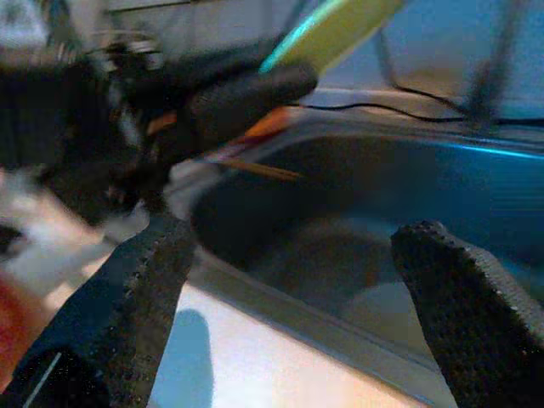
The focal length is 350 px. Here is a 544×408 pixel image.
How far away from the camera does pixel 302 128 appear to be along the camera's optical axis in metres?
0.552

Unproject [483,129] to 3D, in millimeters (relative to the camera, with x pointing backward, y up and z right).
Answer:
(-454, 93, 284)

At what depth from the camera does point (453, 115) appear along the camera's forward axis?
500mm

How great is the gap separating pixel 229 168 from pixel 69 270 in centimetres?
21.6

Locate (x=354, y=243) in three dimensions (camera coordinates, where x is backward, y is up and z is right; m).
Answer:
(-0.543, -0.071, 0.132)

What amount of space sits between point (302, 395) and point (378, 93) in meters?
0.510

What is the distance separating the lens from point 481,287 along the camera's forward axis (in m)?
0.067

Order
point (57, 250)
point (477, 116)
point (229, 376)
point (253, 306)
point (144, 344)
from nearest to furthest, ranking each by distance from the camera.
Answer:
point (144, 344) → point (229, 376) → point (253, 306) → point (57, 250) → point (477, 116)

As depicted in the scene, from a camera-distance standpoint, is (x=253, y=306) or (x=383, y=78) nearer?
(x=253, y=306)

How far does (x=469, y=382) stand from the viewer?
69mm

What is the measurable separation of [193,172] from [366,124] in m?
0.287

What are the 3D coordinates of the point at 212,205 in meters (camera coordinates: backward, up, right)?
(-0.387, -0.007, -0.066)

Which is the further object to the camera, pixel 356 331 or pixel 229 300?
pixel 229 300

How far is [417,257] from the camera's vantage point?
0.292ft

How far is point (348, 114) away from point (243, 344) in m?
0.472

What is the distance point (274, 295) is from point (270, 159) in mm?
280

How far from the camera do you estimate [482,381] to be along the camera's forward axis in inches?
2.60

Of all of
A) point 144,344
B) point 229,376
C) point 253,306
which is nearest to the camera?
point 144,344

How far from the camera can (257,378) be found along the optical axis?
0.176 metres

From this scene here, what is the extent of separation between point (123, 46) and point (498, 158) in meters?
0.782

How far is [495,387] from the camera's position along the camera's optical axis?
63 mm

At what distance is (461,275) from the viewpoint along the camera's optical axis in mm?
73

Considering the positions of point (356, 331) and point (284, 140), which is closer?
point (356, 331)
